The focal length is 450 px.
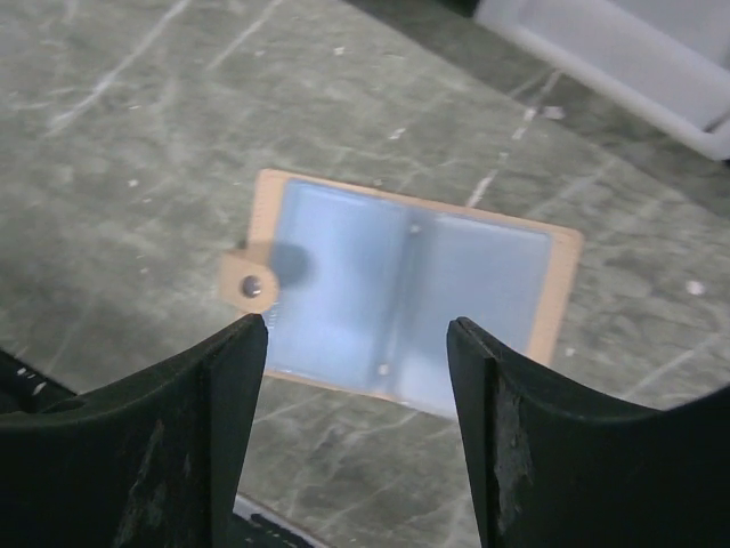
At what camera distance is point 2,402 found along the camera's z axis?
0.767 feet

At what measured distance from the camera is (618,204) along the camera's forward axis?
0.216m

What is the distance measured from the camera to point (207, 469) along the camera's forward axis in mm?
96

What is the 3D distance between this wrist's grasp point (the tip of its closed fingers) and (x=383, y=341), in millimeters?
81

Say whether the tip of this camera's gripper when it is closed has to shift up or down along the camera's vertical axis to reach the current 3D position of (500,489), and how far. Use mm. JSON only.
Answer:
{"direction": "down", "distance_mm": 27}

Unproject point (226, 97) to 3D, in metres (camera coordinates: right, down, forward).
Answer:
(-0.071, -0.084, 0.216)

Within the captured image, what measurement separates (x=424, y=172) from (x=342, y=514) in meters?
0.190

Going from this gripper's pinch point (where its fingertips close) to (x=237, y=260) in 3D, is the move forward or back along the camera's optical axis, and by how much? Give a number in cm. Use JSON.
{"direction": "forward", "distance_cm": 5.6}

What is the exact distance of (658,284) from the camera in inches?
8.71

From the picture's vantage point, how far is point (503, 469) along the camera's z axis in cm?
8.6

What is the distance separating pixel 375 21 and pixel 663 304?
19.7 cm

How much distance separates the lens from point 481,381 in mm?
102

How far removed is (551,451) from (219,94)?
8.40 inches

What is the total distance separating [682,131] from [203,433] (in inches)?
8.02

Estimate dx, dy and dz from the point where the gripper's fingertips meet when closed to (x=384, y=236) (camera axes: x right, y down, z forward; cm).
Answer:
(0.9, -3.4, 7.2)

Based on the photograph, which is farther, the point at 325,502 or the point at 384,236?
the point at 325,502

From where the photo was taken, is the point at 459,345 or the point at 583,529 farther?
the point at 459,345

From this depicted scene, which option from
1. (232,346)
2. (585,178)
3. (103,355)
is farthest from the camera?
(103,355)

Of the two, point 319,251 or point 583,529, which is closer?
point 583,529

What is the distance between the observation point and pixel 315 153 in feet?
0.716

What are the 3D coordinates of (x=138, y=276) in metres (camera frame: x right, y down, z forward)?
(-0.122, 0.003, 0.231)

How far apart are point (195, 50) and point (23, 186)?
0.113 m

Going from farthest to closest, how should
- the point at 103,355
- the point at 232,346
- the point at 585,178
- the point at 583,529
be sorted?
1. the point at 103,355
2. the point at 585,178
3. the point at 232,346
4. the point at 583,529

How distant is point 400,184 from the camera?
0.718 feet

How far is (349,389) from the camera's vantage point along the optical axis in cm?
23.2

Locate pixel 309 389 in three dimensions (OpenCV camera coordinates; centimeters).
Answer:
(-3.4, 6.3, 23.7)

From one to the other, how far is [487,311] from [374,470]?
4.19 inches
